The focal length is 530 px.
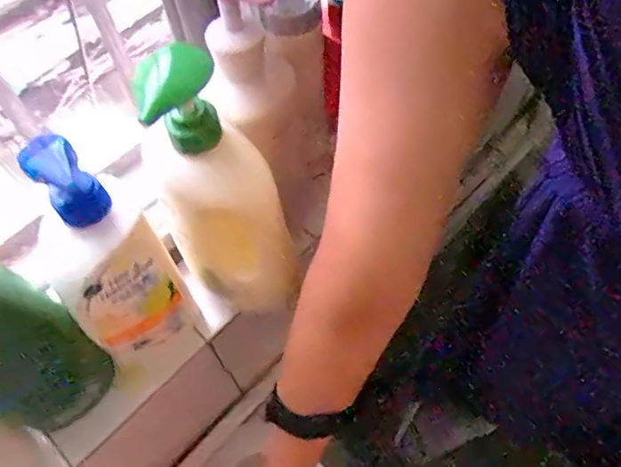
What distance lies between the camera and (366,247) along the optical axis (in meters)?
0.35

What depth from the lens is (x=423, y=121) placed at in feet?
1.00

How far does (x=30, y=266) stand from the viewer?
1.964 ft

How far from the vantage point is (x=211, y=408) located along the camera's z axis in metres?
0.63

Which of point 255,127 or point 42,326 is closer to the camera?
point 42,326

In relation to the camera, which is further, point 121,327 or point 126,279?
point 121,327

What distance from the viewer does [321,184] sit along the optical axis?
1.818 ft

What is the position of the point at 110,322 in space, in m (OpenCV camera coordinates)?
(-0.160, 0.071, 0.423)

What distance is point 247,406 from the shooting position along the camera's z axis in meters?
0.66

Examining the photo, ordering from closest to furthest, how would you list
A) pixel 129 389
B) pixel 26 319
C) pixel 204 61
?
pixel 204 61 < pixel 26 319 < pixel 129 389

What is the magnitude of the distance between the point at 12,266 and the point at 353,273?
42.9cm

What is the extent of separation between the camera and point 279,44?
15.40 inches

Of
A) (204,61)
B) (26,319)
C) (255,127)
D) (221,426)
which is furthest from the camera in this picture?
(221,426)

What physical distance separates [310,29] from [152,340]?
0.970ft

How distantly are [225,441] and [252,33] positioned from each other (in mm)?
484

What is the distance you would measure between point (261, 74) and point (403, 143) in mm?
140

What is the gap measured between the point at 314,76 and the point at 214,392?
38.6 centimetres

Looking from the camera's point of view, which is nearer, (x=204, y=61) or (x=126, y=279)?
(x=204, y=61)

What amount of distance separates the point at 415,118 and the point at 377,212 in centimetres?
6.5

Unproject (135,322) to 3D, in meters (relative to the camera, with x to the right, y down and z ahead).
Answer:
(-0.146, 0.074, 0.441)

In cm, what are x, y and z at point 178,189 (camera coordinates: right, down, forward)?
(-8.8, -2.9, 34.8)

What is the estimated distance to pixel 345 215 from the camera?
0.34 m

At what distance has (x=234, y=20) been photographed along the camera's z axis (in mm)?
370
